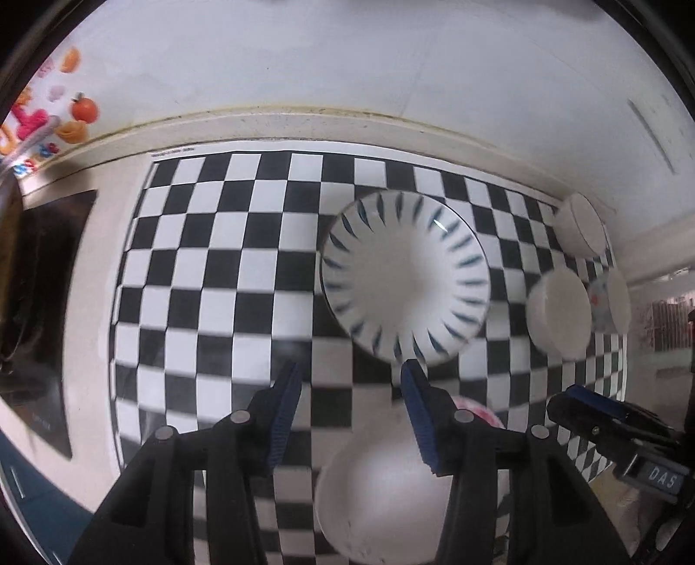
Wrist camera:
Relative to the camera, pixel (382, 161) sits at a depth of 29.7 cm.
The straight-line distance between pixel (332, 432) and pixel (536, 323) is 25.0 cm.
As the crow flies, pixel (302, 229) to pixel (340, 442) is 21.3 cm.
